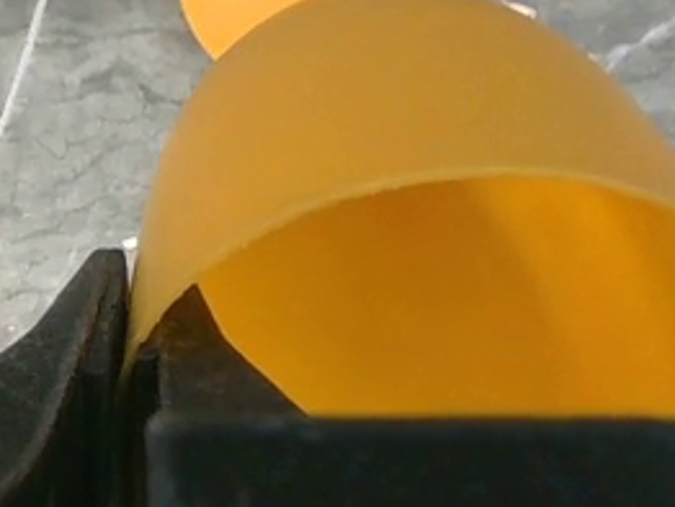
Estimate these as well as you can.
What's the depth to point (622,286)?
The camera is 166 mm from point (622,286).
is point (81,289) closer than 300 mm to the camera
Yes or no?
Yes
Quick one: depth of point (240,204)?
Its depth is about 111 mm.
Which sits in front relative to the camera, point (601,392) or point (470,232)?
Going with point (601,392).
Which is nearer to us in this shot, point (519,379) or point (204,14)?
Point (519,379).
